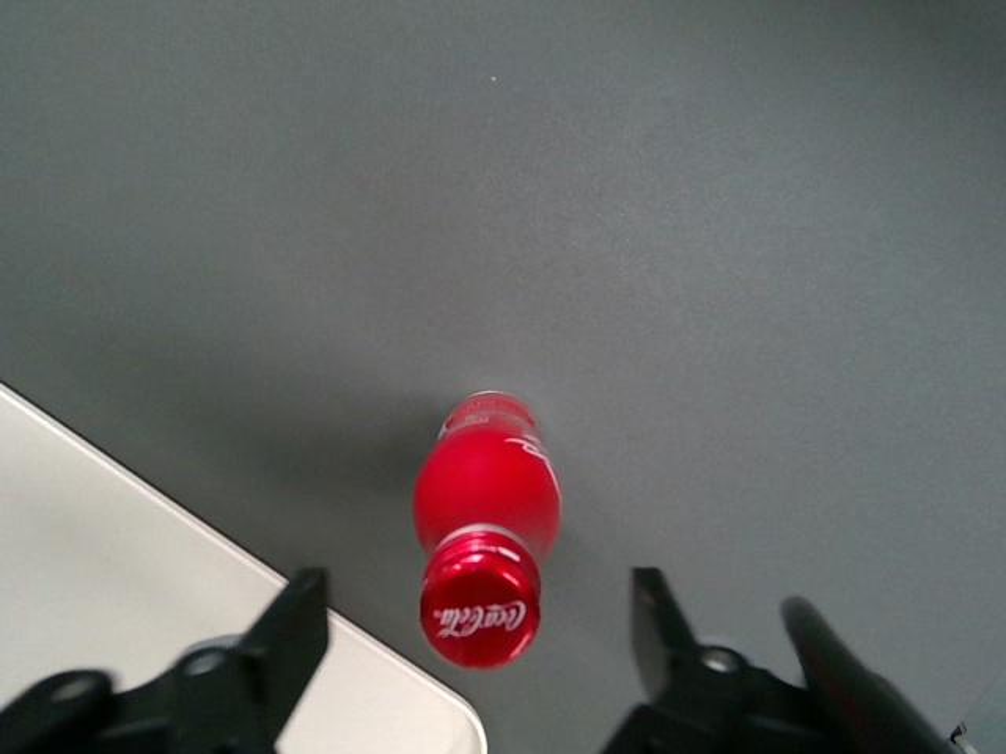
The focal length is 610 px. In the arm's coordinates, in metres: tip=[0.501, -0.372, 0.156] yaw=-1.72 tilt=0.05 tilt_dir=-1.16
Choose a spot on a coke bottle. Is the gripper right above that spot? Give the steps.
Coke bottle: at (486, 498)
Going straight down, the gripper lands at: (472, 585)
Gap right in the image ≈ 0.004 m
Gap up in the image ≈ 0.020 m
Image right, in the arm's axes = (cos(yaw), sin(yaw)) = (cos(-1.72), sin(-1.72)) = (-0.149, -0.989)
Image up, in the arm's axes = (-sin(yaw), cos(yaw)) = (0.989, -0.149)
Move = gap right × image right + gap up × image up = 0.004 × (-0.149, -0.989) + 0.020 × (0.989, -0.149) = (0.019, -0.007) m
Target = tip + move = (0.501, -0.372) + (0.019, -0.007) = (0.520, -0.379) m
Distance to move = √(0.019² + (-0.007)²) = 0.02025 m
Lined up (within 0.02 m)? 0.02025 ≥ 0.02, so no
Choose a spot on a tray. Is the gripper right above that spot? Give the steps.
Tray: at (143, 580)
Going straight down, the gripper lands at: (472, 585)
Gap right in the image ≈ -0.172 m
Gap up in the image ≈ -0.060 m
Image right, in the arm's axes = (cos(yaw), sin(yaw)) = (cos(-1.72), sin(-1.72)) = (-0.149, -0.989)
Image up, in the arm's axes = (-sin(yaw), cos(yaw)) = (0.989, -0.149)
Move = gap right × image right + gap up × image up = -0.172 × (-0.149, -0.989) + (-0.060) × (0.989, -0.149) = (-0.034, 0.179) m
Target = tip + move = (0.501, -0.372) + (-0.034, 0.179) = (0.467, -0.193) m
Distance to move = √((-0.034)² + 0.179²) = 0.182 m
Lined up (within 0.02 m)? 0.182 ≥ 0.02, so no
